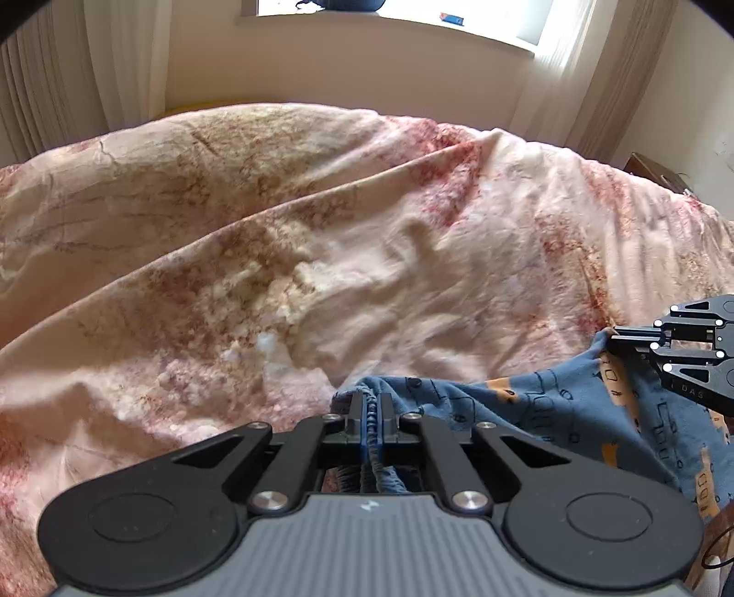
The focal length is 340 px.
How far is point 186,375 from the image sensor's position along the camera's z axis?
0.632 ft

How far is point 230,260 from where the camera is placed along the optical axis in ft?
0.732

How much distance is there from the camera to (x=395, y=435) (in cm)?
9.9

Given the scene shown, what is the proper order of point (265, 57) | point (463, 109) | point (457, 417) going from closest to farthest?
point (457, 417) < point (265, 57) < point (463, 109)

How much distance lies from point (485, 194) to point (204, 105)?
141.8 centimetres

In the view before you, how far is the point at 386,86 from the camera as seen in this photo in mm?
1239

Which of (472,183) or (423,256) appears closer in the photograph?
(423,256)

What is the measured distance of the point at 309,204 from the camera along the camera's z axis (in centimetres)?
25.1

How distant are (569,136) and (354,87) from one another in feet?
3.469

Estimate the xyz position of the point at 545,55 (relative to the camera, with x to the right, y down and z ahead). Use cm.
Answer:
(80.6, -120.7, 106.0)

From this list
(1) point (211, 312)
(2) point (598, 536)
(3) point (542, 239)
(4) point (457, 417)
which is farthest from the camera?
(3) point (542, 239)

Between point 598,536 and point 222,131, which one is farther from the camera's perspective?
point 222,131

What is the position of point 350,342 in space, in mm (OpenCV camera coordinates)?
(-13, 16, 217)

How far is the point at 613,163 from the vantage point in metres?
1.362

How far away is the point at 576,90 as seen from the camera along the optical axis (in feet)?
3.608

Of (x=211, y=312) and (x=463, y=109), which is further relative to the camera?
(x=463, y=109)

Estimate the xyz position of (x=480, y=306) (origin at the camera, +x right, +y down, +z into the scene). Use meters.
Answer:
(0.082, -0.008, 0.247)

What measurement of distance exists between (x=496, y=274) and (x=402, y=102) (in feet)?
4.601

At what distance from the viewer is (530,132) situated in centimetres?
137.4

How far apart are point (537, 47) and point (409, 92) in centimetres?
68.6

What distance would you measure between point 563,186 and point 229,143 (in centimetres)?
36.6

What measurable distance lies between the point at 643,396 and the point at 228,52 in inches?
63.10

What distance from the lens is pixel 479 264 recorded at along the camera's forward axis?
0.840 feet
